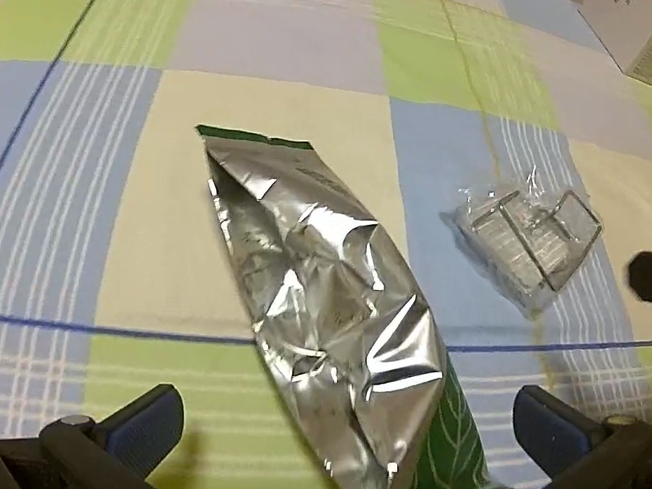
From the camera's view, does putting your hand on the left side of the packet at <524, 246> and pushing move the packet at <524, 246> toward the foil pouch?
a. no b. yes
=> a.
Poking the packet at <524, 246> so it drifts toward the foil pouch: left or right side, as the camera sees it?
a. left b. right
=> b.
